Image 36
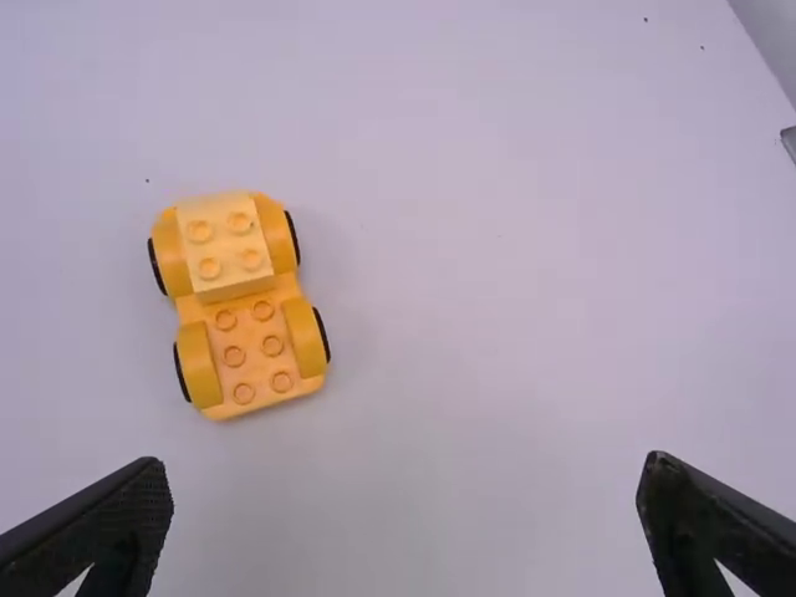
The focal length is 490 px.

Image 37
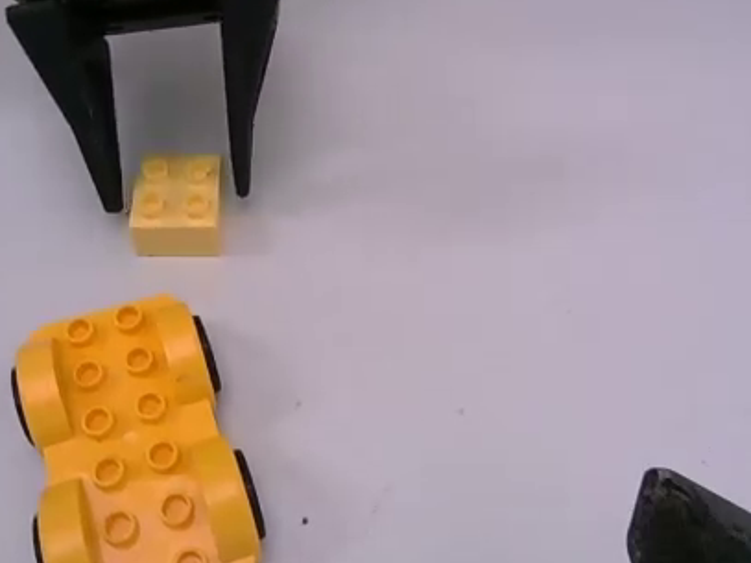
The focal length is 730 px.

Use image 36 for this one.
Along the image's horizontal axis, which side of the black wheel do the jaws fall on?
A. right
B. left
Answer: A
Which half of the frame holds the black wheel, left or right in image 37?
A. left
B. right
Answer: A
